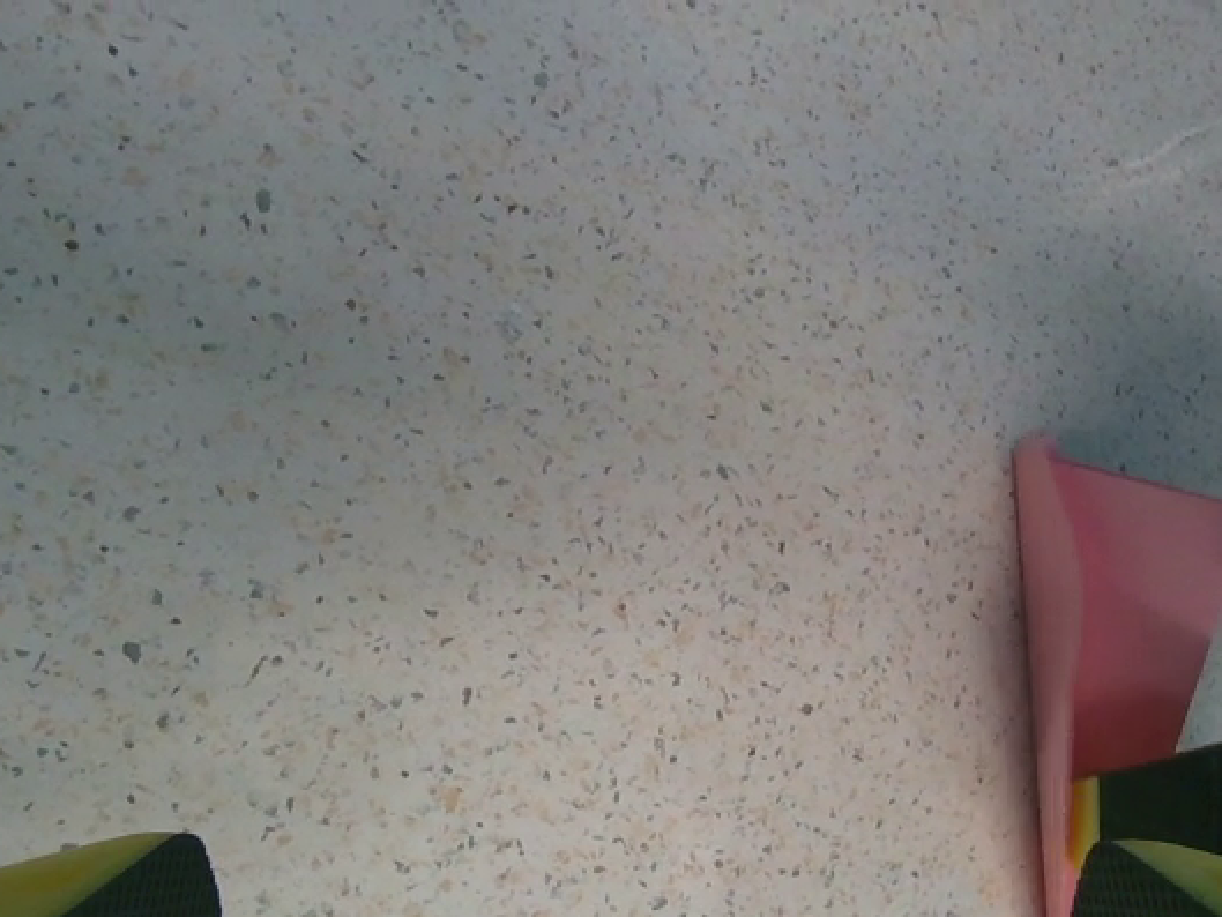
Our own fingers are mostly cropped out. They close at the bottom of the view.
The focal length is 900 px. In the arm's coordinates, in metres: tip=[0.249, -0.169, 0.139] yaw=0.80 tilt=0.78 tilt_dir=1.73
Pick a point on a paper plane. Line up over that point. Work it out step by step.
Paper plane: pixel (1128, 578)
Spot straight below the gripper: (358, 765)
Gap right in the image ≈ 0.238 m
Gap up in the image ≈ 0.052 m
Image right, in the arm's axes = (cos(yaw), sin(yaw)) = (cos(0.80), sin(0.80)) = (0.697, 0.717)
Image up, in the arm's axes = (-sin(yaw), cos(yaw)) = (-0.717, 0.697)
Move = gap right · image right + gap up · image up = 0.238 · (0.697, 0.717) + 0.052 · (-0.717, 0.697) = (0.129, 0.207) m
Target = tip + move = (0.249, -0.169) + (0.129, 0.207) = (0.378, 0.038) m
Length of the move = √(0.129² + 0.207²) = 0.244 m
Already lined up (within 0.02 m)? 0.244 ≥ 0.02, so no
